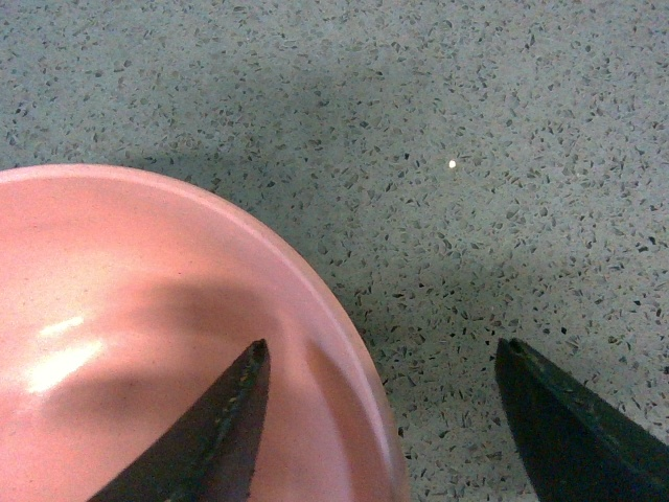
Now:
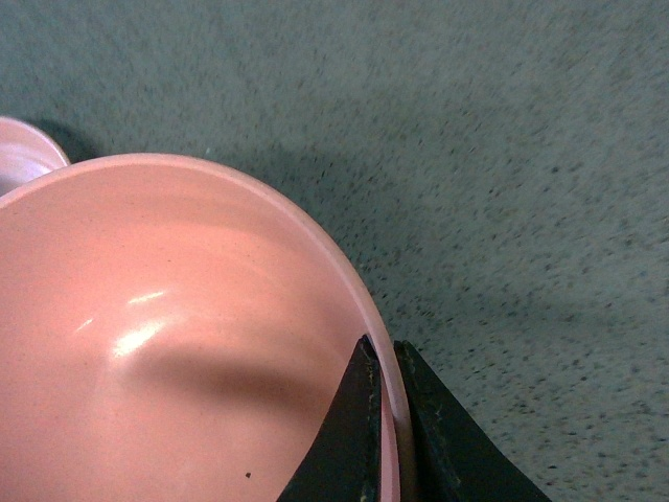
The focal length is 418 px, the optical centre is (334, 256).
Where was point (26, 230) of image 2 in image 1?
out of view
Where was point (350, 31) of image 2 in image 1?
out of view
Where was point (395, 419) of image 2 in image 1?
on the gripper
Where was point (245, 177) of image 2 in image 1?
moved
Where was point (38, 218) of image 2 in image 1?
out of view
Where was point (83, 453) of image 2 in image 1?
out of view
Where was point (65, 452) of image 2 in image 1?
out of view
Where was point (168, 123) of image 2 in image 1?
out of view
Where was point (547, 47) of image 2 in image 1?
out of view
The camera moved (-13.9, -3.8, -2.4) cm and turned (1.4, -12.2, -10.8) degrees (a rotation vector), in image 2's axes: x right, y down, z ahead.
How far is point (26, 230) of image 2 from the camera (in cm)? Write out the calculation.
Match in image 1: out of view, so can't triangulate
Depth ≈ 11.3 cm
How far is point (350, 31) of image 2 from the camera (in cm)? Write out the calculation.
Match in image 1: out of view, so can't triangulate
Depth ≈ 26.2 cm
